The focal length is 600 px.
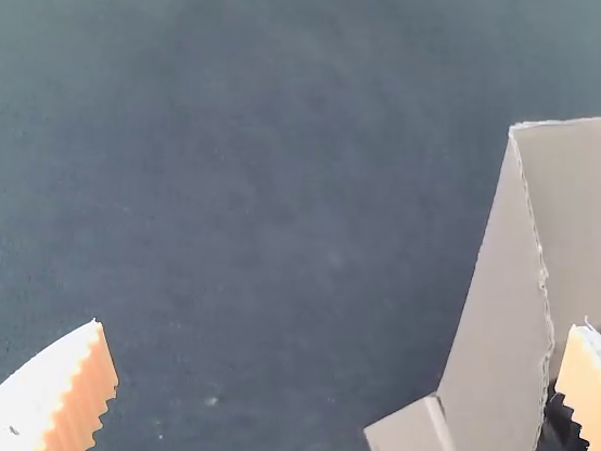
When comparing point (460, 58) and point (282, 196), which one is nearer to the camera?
point (282, 196)

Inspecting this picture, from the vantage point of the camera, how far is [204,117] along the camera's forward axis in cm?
40.3

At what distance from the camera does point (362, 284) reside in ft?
1.20

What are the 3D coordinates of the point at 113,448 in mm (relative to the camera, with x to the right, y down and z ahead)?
(-102, 117, 283)

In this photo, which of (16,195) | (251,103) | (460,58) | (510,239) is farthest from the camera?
(460,58)

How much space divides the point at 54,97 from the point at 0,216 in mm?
101

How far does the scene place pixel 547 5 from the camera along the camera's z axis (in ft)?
1.98

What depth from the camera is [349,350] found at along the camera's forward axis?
13.52 inches

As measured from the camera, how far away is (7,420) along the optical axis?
9.2 centimetres

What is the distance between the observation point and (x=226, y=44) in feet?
1.45

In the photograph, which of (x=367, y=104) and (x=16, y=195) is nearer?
(x=16, y=195)

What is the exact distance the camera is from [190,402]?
30.6 centimetres

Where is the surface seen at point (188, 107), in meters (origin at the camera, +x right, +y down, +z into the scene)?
(-0.079, -0.082, 0.404)

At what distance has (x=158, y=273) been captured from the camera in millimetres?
339

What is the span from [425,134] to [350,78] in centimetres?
7.3

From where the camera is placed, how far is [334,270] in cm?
36.7

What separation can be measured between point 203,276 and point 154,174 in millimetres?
77

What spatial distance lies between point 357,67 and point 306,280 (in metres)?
0.19

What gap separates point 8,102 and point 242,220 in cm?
19.8

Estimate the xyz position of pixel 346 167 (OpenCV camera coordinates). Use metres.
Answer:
(0.031, -0.040, 0.409)

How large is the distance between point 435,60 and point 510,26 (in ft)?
0.43

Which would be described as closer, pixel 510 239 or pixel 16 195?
pixel 510 239

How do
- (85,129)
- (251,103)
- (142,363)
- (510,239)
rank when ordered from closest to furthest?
1. (510,239)
2. (142,363)
3. (85,129)
4. (251,103)
